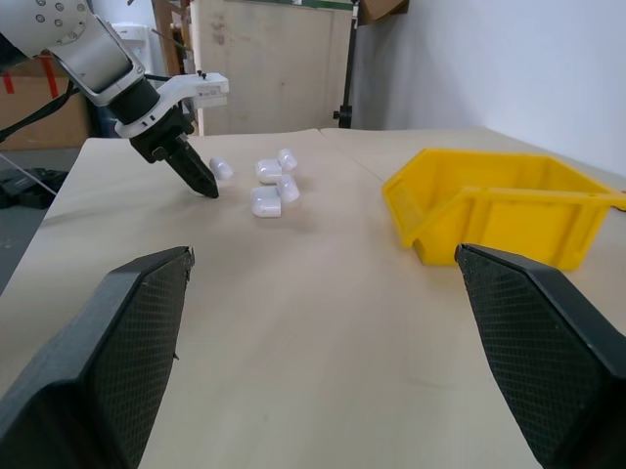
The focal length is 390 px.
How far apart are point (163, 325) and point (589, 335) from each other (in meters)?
0.077

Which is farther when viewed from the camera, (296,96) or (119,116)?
(296,96)

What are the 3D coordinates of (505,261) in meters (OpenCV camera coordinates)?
(0.043, 0.006, 0.083)

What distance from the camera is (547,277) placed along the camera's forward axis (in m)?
0.074

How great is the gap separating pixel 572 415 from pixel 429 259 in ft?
0.955

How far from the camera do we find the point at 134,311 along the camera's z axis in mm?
68

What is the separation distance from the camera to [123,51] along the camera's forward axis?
0.337m

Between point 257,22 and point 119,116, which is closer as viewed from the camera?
point 119,116

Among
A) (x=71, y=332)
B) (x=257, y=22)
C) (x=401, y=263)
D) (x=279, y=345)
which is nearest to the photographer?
(x=71, y=332)

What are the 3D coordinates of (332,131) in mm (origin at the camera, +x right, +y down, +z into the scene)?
(49, -200, 759)

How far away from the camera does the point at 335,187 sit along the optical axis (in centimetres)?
49.9

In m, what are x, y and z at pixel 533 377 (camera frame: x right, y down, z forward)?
(0.042, 0.027, 0.070)

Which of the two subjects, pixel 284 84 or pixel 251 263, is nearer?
pixel 251 263

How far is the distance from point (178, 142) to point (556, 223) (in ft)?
1.178

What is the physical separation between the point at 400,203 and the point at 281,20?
2.505 feet

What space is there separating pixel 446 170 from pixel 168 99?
30.0 cm

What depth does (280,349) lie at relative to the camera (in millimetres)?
248

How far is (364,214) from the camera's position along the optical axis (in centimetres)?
43.5

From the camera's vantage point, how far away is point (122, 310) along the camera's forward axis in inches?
2.55

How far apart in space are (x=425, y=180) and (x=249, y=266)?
223mm

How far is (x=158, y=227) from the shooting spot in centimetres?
37.5

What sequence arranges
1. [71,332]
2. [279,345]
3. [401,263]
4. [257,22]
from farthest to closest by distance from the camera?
1. [257,22]
2. [401,263]
3. [279,345]
4. [71,332]

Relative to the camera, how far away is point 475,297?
0.095 m
